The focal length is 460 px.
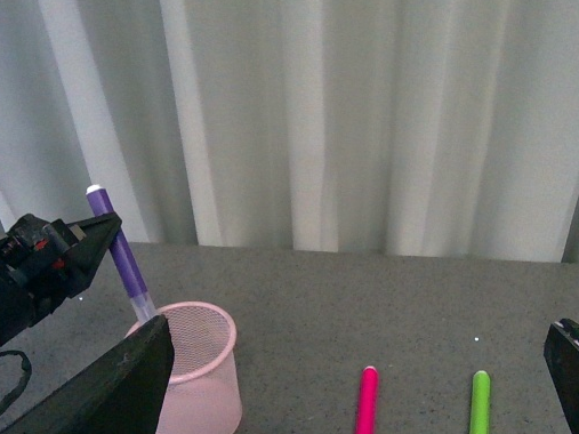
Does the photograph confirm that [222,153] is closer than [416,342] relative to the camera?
No

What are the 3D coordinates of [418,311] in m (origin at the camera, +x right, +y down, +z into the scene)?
(0.152, 0.111, 0.526)

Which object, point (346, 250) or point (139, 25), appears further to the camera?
point (346, 250)

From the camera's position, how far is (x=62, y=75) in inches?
23.13

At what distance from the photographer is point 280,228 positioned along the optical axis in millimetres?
710

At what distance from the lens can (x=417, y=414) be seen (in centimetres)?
40.3

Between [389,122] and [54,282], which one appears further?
[389,122]

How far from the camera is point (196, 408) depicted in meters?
0.341

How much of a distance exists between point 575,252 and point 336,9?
1.563ft

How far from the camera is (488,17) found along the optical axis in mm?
498

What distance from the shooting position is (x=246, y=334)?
507mm

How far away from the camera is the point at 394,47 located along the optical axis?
548mm

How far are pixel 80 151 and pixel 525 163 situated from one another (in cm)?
60.8

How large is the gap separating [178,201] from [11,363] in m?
0.309

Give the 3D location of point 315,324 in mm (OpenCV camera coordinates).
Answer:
(30, 123, 515)

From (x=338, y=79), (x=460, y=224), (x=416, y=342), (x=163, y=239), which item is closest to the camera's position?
(x=416, y=342)

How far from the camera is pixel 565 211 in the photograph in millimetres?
566

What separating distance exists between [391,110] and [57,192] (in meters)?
0.501

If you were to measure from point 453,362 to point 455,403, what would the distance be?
53 mm

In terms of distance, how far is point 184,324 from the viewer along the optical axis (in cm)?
39.6

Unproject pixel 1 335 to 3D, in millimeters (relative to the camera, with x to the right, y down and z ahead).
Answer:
(-171, 71, 277)

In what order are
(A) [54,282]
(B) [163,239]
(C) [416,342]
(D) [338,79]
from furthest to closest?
(B) [163,239], (D) [338,79], (C) [416,342], (A) [54,282]

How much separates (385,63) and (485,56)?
118 millimetres
